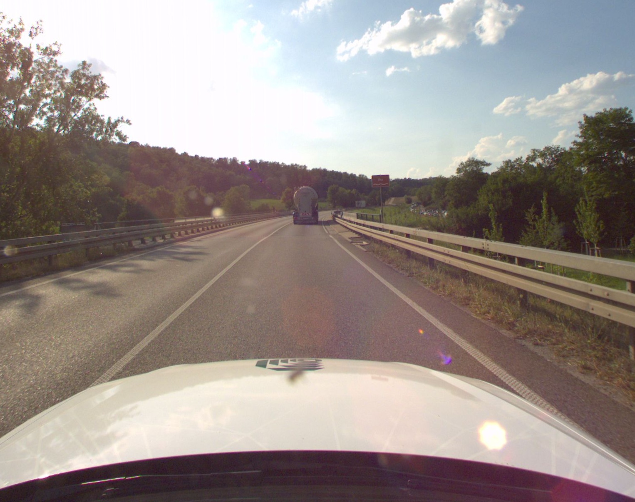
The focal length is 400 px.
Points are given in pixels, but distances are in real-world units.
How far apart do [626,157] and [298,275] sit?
5693 cm

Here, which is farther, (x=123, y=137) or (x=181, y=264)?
(x=123, y=137)

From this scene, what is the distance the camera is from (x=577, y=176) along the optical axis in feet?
188

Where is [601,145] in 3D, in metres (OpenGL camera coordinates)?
(34.72, 13.04, -52.09)

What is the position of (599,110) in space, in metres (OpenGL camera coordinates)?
(36.04, 18.08, -53.89)

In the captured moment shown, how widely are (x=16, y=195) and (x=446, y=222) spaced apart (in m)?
42.6

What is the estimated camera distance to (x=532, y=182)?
47.2 metres

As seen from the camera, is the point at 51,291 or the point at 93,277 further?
the point at 93,277

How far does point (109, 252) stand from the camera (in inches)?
526

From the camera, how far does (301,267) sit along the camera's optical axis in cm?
1036

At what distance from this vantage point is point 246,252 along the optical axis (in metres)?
14.2

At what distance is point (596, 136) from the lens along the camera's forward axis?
53004 mm

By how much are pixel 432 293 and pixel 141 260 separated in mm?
8716

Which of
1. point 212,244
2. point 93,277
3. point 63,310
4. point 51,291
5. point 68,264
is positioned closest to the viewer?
point 63,310

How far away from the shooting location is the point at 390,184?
20.6 meters

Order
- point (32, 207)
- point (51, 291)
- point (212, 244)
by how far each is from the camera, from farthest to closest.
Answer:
point (32, 207), point (212, 244), point (51, 291)

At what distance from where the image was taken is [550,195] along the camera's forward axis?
46.2 meters

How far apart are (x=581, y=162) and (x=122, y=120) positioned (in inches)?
2188

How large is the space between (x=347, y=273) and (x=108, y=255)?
8621 mm

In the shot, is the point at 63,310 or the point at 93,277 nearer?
the point at 63,310

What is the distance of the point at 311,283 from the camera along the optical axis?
827 centimetres

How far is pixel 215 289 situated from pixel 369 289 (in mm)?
2890

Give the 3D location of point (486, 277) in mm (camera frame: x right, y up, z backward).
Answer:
(2846, -408, -7290)
